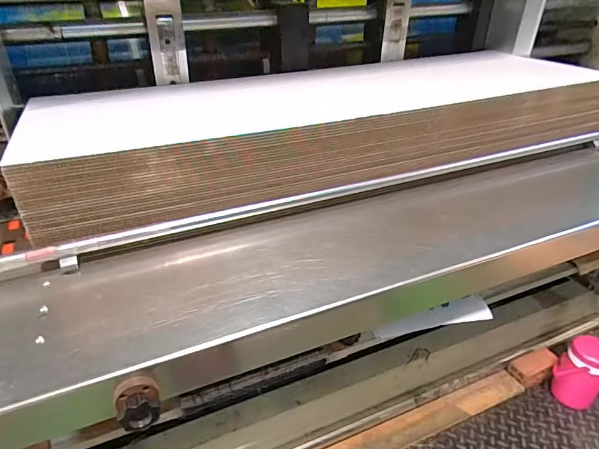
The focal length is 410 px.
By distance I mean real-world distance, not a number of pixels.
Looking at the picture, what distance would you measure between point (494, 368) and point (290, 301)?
1.100m

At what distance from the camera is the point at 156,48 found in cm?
118.6

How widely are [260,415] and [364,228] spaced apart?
605 millimetres

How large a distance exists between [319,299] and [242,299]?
0.141 meters

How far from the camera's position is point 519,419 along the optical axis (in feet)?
4.433

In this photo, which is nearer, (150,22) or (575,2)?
(150,22)

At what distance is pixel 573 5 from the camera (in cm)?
215.2

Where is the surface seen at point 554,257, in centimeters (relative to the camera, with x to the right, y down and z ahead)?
(66.5, 8.7, 110.4)

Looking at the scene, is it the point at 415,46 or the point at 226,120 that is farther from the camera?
the point at 415,46

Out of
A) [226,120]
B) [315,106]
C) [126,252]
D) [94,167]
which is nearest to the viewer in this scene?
[94,167]

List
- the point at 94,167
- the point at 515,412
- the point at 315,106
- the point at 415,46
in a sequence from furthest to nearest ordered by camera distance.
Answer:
the point at 415,46, the point at 515,412, the point at 315,106, the point at 94,167

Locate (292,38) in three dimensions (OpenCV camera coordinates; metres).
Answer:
(-0.027, -0.631, 1.382)

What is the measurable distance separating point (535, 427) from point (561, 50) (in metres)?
1.976

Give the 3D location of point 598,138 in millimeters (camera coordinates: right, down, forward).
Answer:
(960, -278, 1369)

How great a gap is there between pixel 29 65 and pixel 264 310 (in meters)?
1.409

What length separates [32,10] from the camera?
1.523m

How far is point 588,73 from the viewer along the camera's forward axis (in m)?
1.308

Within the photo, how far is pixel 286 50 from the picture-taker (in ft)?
4.611

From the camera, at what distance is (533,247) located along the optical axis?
1.073m

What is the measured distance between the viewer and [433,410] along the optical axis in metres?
1.365

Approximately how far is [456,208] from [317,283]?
1.447 ft

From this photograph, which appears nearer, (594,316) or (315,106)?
(315,106)

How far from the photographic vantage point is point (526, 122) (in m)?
1.268
